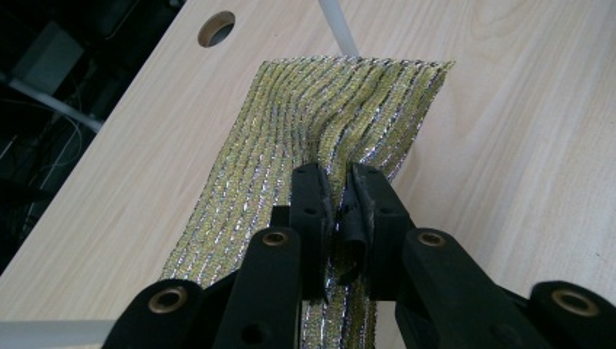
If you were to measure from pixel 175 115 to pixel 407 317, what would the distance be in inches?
11.69

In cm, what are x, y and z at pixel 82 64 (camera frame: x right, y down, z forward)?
(-102.7, -50.0, 142.7)

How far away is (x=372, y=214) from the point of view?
0.252ft

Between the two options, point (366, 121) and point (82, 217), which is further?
point (82, 217)

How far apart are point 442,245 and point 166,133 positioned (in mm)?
294

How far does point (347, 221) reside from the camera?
8.7 cm

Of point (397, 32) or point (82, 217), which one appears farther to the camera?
point (82, 217)

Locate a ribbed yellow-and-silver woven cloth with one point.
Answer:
(327,115)

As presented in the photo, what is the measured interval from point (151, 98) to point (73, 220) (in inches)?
5.75

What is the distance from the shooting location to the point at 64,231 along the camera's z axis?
1.015 ft

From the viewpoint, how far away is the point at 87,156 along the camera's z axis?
0.343m

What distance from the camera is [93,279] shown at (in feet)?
0.884

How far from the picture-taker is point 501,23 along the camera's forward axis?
211mm

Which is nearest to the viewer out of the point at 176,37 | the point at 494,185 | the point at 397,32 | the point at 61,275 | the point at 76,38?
the point at 494,185

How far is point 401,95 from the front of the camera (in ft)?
0.404

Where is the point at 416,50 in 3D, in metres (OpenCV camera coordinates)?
(0.080, -0.090, 0.229)

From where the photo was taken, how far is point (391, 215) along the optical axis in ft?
0.246
